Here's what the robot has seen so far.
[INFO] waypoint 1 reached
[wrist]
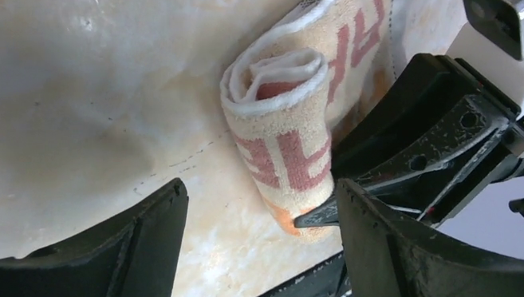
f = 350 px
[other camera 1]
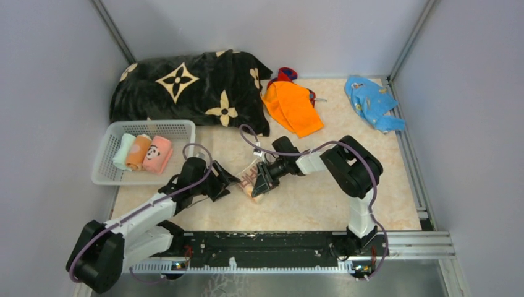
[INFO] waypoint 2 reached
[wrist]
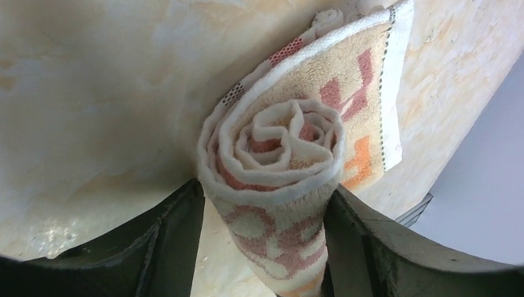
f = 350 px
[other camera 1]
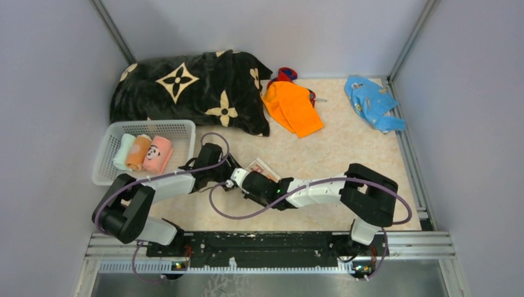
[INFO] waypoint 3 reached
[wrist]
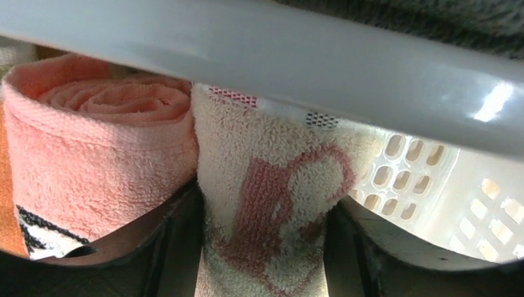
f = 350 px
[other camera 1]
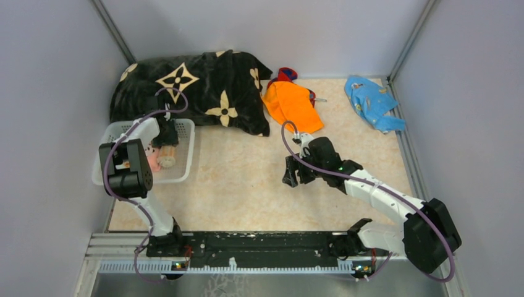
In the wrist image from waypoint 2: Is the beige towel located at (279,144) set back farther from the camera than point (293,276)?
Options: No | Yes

No

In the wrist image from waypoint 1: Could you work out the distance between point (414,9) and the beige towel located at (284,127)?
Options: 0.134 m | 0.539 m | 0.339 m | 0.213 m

0.213 m

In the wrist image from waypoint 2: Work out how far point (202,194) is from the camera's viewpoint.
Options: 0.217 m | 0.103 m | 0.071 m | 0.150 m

0.150 m

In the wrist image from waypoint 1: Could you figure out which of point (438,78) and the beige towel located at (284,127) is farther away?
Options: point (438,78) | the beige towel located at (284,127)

point (438,78)

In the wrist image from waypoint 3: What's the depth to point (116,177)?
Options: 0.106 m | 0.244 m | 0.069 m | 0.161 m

0.106 m

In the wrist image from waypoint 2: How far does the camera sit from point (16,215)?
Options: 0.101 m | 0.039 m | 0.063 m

0.101 m

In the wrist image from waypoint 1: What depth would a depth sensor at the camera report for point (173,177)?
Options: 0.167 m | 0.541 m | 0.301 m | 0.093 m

0.167 m

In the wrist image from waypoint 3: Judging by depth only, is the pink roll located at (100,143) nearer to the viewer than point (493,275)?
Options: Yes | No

No

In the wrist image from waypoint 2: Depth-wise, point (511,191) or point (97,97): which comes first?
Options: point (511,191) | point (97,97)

point (97,97)

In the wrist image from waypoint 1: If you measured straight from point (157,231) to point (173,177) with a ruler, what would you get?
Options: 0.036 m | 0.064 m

0.064 m

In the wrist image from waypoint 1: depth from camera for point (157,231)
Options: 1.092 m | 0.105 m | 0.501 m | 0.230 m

0.105 m

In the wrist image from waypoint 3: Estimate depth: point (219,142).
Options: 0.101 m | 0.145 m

0.101 m

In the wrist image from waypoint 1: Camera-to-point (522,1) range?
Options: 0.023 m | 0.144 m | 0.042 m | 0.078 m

0.144 m

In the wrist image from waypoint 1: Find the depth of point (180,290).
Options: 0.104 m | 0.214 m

0.214 m

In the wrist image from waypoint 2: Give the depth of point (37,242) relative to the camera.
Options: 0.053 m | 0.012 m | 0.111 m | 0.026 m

0.111 m

